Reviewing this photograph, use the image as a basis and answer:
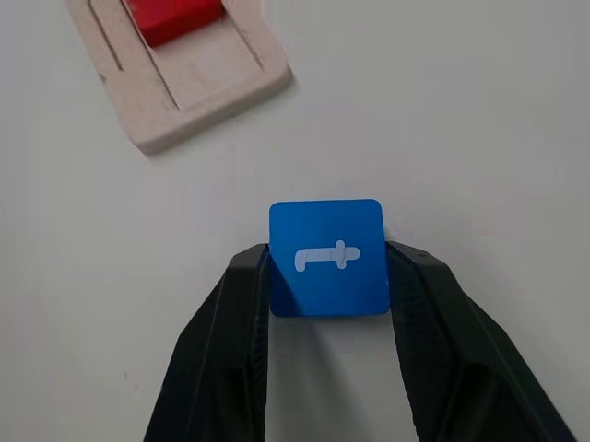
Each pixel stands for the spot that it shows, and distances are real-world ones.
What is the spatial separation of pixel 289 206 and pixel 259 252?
0.049 ft

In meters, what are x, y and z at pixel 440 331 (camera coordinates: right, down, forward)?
(0.026, 0.020, 0.063)

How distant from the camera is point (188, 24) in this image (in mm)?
126

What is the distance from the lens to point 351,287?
0.298 feet

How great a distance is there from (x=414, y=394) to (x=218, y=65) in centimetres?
11.4

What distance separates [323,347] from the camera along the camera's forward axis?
104 millimetres

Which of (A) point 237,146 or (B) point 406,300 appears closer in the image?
(B) point 406,300

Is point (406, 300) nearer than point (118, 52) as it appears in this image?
Yes

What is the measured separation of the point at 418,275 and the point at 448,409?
25 millimetres

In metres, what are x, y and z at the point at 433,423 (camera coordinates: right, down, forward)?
(0.027, 0.039, 0.068)

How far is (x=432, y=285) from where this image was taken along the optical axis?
0.071 metres

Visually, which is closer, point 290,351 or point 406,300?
point 406,300

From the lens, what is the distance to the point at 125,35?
12.6 centimetres

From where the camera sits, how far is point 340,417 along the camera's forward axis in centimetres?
9.8

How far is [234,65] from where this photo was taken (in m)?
0.124

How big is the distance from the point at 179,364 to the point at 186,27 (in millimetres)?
114

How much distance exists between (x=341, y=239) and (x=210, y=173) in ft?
0.173

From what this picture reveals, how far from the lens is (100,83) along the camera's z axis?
0.133 meters

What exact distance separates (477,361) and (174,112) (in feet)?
0.355

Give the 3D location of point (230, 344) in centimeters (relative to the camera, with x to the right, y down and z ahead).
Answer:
(-1.0, 2.1, 6.2)

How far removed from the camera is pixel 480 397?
2.37 inches
